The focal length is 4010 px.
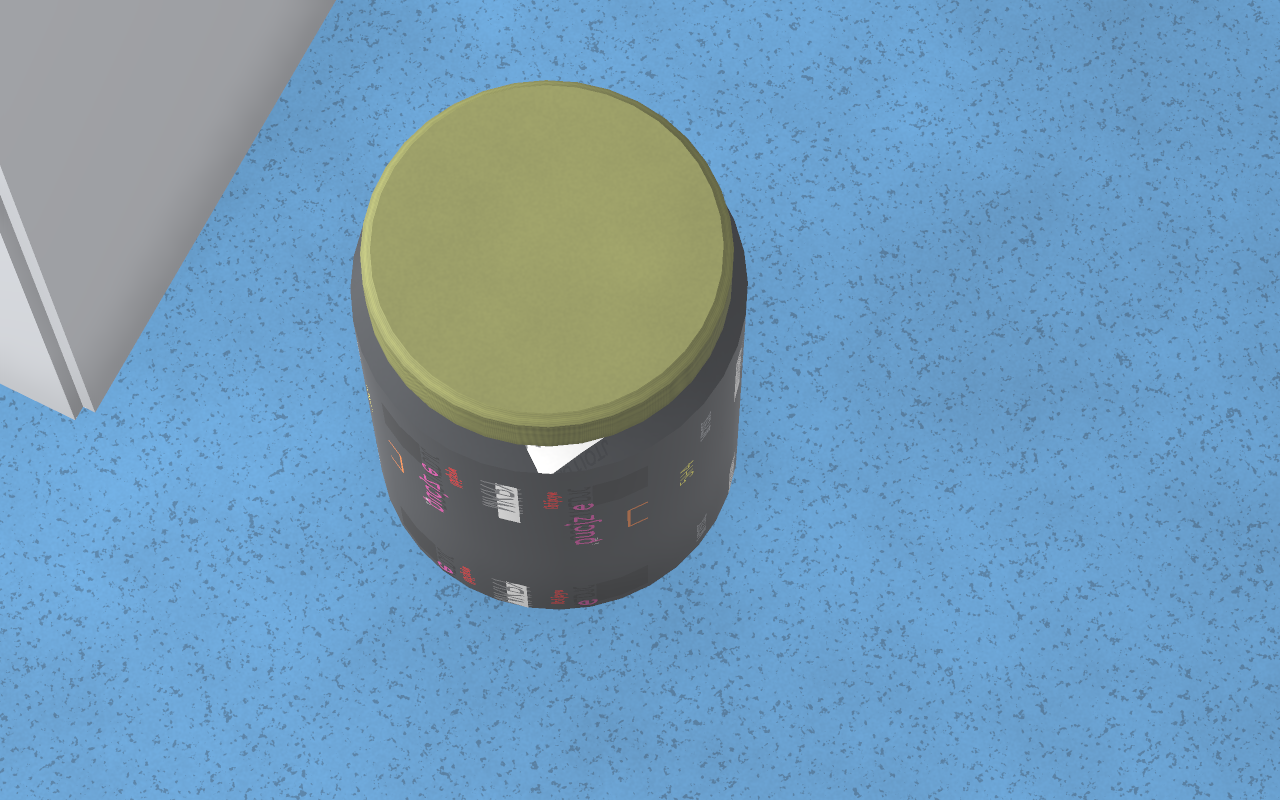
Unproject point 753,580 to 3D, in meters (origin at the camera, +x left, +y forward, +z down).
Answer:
(-0.024, 0.861, 0.039)

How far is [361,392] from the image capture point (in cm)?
87.6

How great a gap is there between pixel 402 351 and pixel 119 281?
4.49 inches

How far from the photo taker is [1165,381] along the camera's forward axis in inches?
34.52

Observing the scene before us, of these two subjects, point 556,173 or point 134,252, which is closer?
point 556,173

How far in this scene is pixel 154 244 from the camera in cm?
86.0

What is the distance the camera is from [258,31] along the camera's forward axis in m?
0.862

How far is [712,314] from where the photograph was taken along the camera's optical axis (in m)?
0.759

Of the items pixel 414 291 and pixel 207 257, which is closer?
pixel 414 291

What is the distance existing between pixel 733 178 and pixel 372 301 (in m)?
0.154

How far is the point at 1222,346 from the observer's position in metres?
0.879

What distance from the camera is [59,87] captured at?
2.486ft

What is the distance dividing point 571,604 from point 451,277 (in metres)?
0.114

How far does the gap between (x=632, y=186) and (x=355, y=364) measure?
0.430ft

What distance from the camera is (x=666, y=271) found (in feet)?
2.497

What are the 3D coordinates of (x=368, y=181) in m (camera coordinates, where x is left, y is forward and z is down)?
(0.060, 0.893, -0.049)

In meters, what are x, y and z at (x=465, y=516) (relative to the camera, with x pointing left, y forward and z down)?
(0.035, 0.807, 0.023)

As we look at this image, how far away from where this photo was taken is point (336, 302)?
2.898 feet

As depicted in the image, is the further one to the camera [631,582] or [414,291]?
[631,582]

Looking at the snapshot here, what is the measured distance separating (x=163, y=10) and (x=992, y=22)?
0.206 m

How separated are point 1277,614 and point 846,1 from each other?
0.558ft
